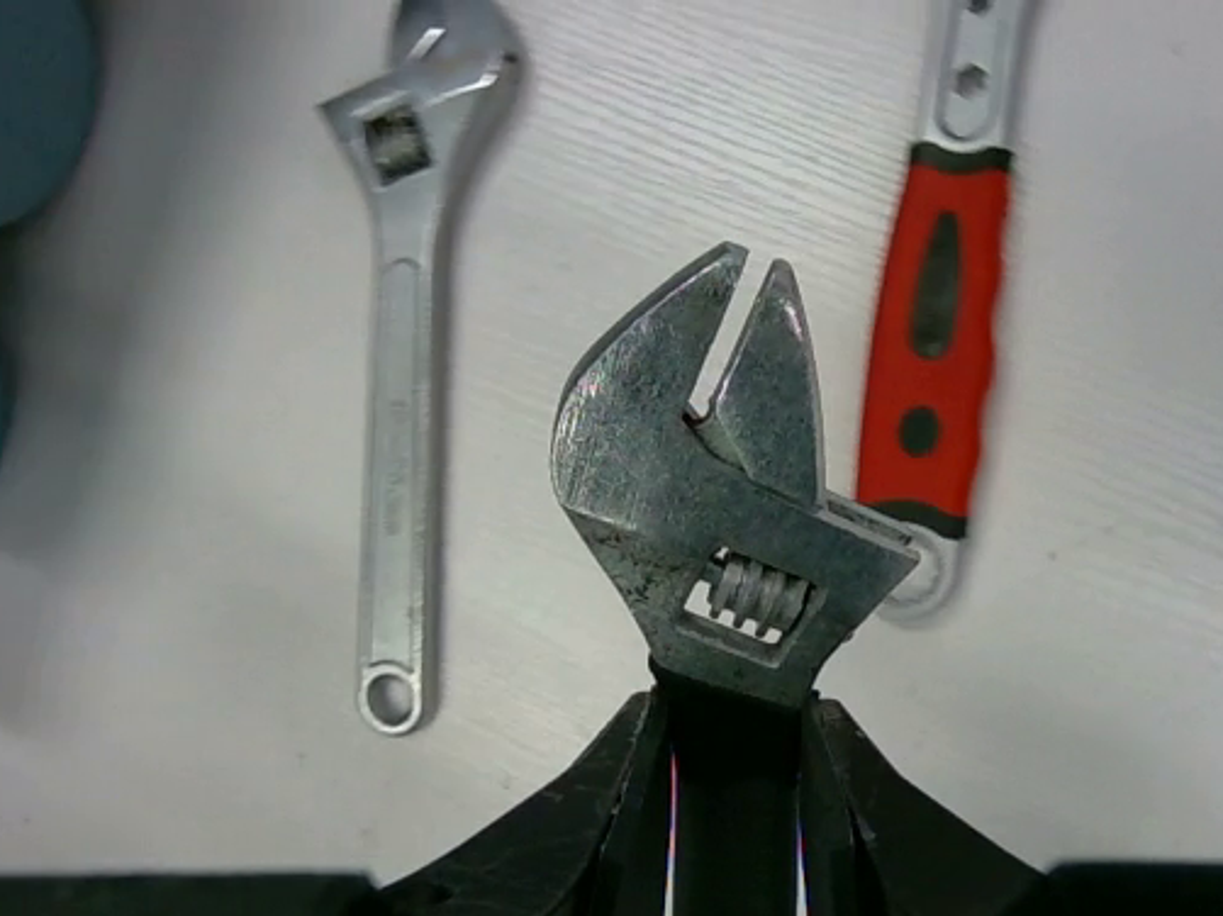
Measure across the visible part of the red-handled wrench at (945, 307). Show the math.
True size ≈ 3.1 cm
Edge pixels: (880, 298), (993, 314)
Size in pixels = √((993 - 880)² + (314 - 298)²) = 114 px
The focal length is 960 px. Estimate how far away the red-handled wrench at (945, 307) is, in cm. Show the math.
Depth = focal length · true size / size in pixels = 960 · 3.1 / 114 = 26.1 cm
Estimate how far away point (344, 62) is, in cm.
30.8
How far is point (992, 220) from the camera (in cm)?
25.9
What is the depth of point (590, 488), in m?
0.12
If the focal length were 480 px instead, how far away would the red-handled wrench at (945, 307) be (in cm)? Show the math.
Depth = focal length · true size / size in pixels = 480 · 3.1 / 114 = 13.1 cm
